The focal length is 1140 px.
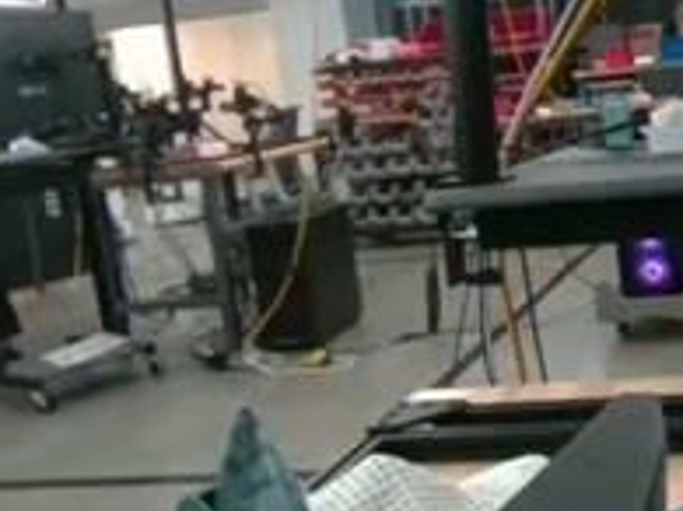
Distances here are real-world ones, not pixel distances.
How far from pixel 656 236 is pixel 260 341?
10.167 feet

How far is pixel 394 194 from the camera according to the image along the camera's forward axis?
422.3cm

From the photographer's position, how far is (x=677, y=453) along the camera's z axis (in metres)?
0.683

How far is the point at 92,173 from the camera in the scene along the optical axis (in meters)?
4.065

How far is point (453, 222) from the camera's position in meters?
1.156

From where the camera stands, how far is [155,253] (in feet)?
14.048

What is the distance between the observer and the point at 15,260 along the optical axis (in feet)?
14.136

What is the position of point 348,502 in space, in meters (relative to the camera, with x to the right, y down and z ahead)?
(0.006, 0.122, 0.575)

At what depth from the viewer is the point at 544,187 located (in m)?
1.072

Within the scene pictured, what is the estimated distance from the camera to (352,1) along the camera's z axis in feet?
16.850

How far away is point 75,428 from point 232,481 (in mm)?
3618

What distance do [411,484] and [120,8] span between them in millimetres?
4920

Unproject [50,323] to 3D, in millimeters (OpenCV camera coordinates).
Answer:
(-997, 243, 4416)

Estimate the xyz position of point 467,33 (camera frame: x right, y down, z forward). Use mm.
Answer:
(123, -214, 1091)

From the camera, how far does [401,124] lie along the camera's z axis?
13.618 ft
